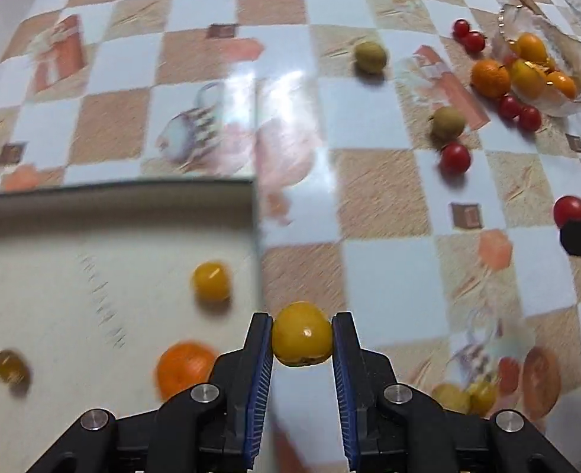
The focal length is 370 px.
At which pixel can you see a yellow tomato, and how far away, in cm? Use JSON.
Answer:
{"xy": [302, 333], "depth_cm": 11.4}

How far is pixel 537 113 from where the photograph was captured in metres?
0.251

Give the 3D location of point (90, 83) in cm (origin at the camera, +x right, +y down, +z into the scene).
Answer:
(-16.9, -12.6, 25.3)

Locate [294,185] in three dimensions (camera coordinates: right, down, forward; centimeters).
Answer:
(0.2, -3.3, 23.5)

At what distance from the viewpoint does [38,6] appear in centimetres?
27.8

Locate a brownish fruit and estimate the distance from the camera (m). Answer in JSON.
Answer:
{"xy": [12, 365], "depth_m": 0.164}

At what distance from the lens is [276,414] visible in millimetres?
191

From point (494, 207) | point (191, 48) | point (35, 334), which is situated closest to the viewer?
point (35, 334)

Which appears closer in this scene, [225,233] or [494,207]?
[225,233]

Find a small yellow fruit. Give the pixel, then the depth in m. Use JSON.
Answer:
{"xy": [212, 282], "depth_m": 0.191}

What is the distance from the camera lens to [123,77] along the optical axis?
10.10 inches

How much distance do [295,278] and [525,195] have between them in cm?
19.5

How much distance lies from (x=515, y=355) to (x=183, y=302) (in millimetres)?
220

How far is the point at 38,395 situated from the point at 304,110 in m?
0.268

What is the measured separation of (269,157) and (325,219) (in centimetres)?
5.7

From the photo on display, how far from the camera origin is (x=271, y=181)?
9.26 inches

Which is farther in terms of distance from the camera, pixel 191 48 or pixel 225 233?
pixel 191 48

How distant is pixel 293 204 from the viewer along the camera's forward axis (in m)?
0.231

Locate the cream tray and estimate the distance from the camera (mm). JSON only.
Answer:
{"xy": [103, 204], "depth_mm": 206}

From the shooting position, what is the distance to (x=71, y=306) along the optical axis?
0.638 feet

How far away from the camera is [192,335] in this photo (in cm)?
19.8
